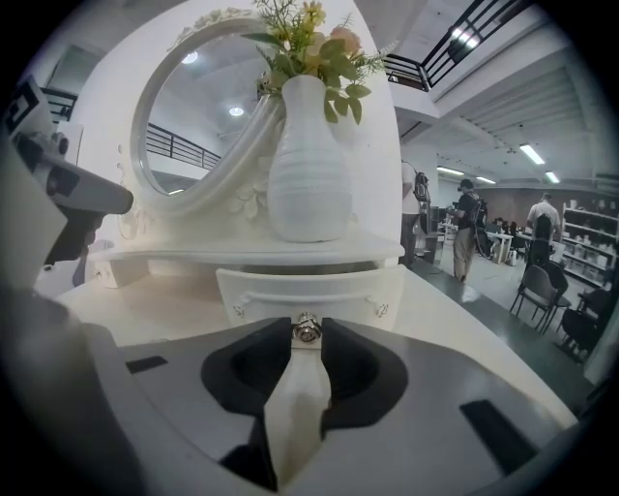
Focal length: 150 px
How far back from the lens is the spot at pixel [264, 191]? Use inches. around 9.3 inches
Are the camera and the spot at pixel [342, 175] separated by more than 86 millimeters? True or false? true
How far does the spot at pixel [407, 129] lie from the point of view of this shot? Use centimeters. around 215.1 centimeters
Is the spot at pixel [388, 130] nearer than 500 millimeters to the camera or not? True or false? true
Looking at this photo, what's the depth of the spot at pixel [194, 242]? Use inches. around 10.6 inches
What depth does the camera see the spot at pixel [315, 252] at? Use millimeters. around 129 millimeters
